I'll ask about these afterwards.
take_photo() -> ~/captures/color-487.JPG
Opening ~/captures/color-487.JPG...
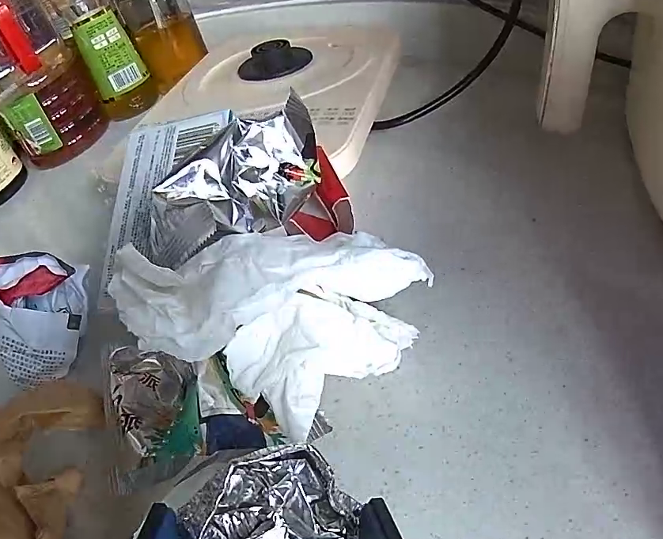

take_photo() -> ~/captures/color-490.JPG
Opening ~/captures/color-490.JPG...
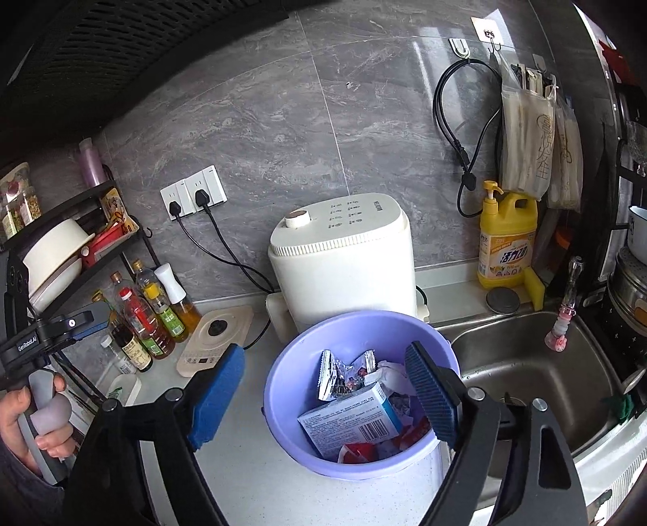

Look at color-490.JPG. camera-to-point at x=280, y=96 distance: 379 millimetres.
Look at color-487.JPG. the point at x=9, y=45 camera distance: 299 millimetres.
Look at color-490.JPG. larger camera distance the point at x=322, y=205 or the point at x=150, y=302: The point at x=150, y=302.
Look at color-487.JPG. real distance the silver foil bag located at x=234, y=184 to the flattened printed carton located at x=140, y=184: 88 millimetres.
